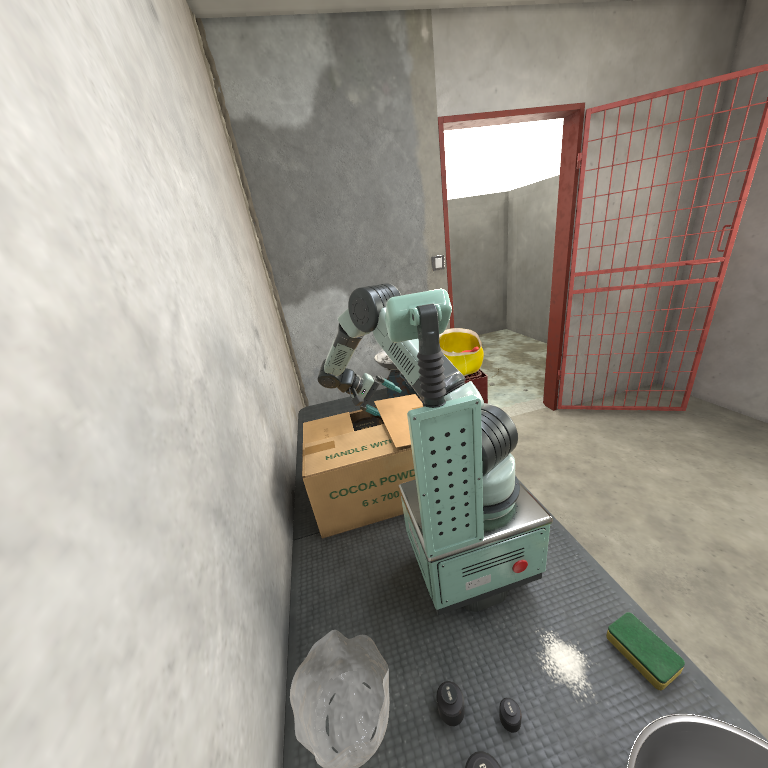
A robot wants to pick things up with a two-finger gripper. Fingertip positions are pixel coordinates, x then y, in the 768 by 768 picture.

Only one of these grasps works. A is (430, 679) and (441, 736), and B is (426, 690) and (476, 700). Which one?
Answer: B

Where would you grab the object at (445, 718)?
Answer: [[431, 703], [469, 702]]

